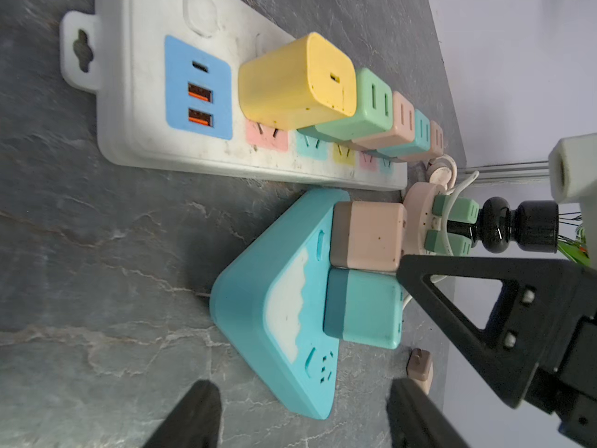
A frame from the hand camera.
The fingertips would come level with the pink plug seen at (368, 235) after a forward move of 10.6 cm.
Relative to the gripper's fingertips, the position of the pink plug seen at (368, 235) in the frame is higher.
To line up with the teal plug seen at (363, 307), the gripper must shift right.
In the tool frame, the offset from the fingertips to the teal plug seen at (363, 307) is 3.9 cm to the right, 4.3 cm down and 8.4 cm forward.
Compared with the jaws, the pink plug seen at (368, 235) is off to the right.
